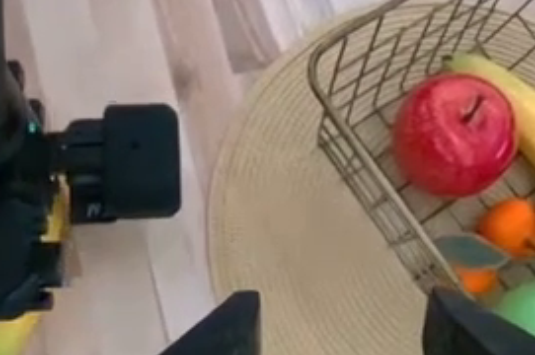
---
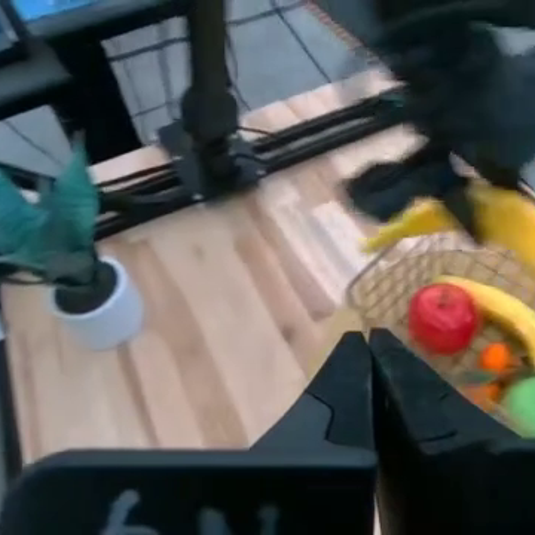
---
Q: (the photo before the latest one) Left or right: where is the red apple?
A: Right.
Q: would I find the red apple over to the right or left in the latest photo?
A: Right.
